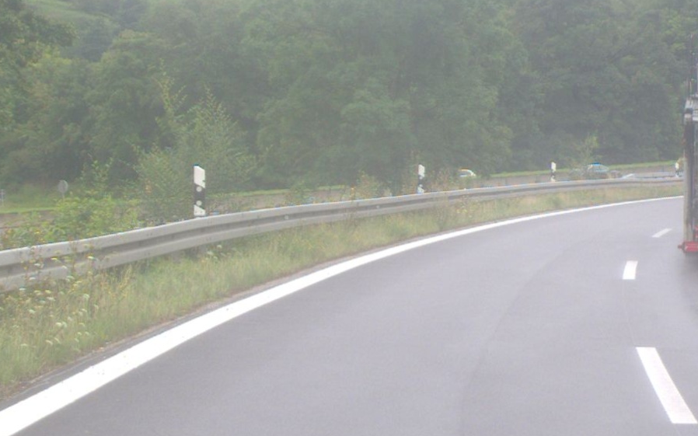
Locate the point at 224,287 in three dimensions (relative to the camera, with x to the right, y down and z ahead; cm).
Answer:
(-124, 69, 2663)

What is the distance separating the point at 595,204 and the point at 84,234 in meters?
53.5

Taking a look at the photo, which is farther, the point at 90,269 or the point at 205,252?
the point at 205,252

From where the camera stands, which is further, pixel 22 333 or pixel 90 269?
pixel 90 269

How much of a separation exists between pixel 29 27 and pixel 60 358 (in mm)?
19194

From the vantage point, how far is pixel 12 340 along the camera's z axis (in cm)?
1738

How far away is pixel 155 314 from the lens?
22365mm

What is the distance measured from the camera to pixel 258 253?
3304cm

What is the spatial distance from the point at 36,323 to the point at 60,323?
145cm

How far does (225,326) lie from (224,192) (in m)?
7.51

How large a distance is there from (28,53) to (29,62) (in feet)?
1.86

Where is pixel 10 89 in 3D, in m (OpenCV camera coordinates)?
(-4.63, -1.74, 36.57)

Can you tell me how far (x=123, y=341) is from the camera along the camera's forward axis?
20572 millimetres

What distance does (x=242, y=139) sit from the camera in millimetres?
32690

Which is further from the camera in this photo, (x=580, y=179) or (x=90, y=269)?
(x=580, y=179)

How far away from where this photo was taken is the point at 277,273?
30.6 meters

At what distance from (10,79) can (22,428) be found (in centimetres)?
2236

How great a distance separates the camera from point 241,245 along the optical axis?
110ft

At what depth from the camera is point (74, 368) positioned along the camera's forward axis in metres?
18.6

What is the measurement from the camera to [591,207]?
72.2 metres

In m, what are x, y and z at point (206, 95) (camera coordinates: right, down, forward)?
(-1.76, -1.49, 32.86)

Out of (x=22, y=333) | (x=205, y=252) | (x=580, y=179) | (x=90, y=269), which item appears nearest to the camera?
(x=22, y=333)

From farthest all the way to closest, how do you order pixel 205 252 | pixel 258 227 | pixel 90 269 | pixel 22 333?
pixel 258 227, pixel 205 252, pixel 90 269, pixel 22 333
